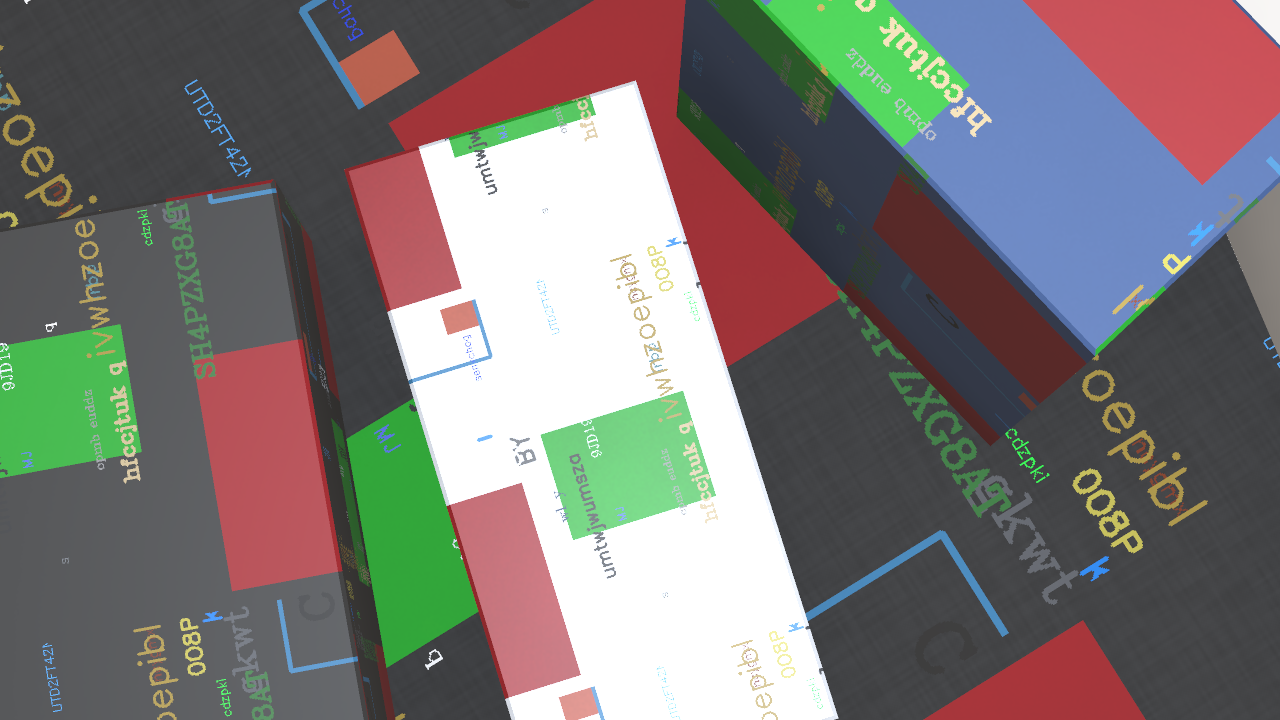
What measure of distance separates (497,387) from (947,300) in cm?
8.9

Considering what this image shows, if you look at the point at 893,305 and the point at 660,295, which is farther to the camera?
the point at 893,305

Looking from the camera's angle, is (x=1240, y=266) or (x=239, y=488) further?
(x=1240, y=266)

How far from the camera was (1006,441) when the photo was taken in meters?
0.68

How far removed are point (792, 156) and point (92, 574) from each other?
0.524ft

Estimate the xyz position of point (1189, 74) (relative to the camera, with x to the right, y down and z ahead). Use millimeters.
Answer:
(95, -49, 533)

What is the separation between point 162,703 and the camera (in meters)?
0.60

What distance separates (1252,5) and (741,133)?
13.0 centimetres

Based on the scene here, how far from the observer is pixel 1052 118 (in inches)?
20.95

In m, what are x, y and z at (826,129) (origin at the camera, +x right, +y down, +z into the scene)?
(0.034, -0.042, 0.567)

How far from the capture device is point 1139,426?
0.68m

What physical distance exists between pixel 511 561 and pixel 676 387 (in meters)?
0.05

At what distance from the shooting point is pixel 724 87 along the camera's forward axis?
61.7 cm

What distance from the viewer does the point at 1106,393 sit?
2.237 ft

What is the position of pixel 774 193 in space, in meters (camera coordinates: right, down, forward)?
(0.029, -0.036, 0.661)

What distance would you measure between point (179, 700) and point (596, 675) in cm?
8.1

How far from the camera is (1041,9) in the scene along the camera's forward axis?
1.754 feet

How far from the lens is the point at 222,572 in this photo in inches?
23.65

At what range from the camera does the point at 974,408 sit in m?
0.66

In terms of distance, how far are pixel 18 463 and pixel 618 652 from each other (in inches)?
4.83
